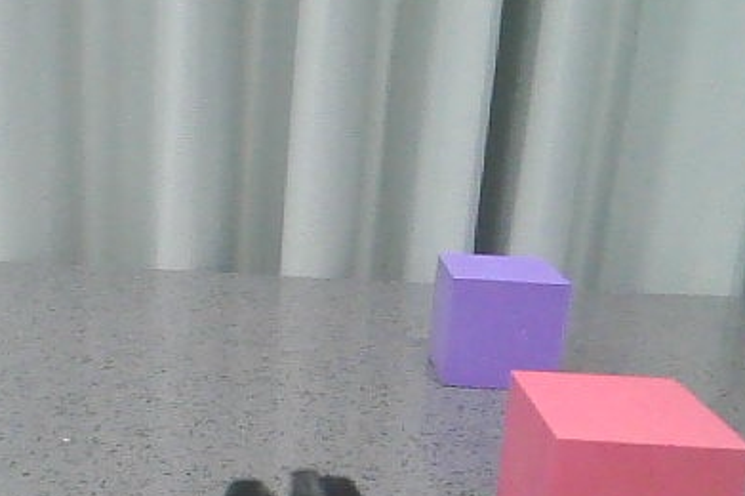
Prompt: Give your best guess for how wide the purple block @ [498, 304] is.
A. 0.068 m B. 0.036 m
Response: A. 0.068 m

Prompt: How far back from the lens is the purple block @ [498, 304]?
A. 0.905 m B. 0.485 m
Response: B. 0.485 m

